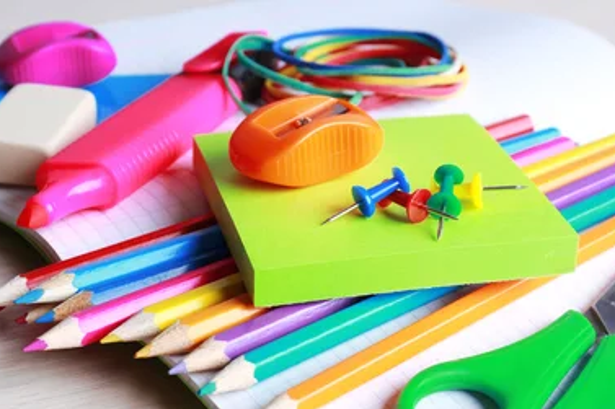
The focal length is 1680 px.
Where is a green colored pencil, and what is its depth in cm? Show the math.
Position in the image: (317, 339)
Endpoints: (199, 391), (454, 287)
Apparent size = √((454 - 199)² + (391 - 287)²) = 275 px
Actual size ≈ 8.1 cm
Depth = focal length × actual size / apparent size = 1680 × 8.1 / 275 = 49.5 cm
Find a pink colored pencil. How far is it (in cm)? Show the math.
Position in the image: (124, 308)
Endpoints: (26, 351), (234, 261)
Apparent size = √((234 - 26)² + (351 - 261)²) = 227 px
Actual size ≈ 6.6 cm
Depth = focal length × actual size / apparent size = 1680 × 6.6 / 227 = 48.8 cm
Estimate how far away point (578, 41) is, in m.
0.70
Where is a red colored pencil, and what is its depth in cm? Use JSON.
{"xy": [88, 256], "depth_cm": 51.6}
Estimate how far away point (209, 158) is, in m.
0.55
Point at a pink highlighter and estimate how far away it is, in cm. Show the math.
Position in the image: (134, 142)
Endpoints: (20, 225), (243, 33)
Apparent size = √((243 - 20)² + (225 - 33)²) = 294 px
Actual size ≈ 10.1 cm
Depth = focal length × actual size / apparent size = 1680 × 10.1 / 294 = 57.7 cm
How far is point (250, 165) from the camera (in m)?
0.52
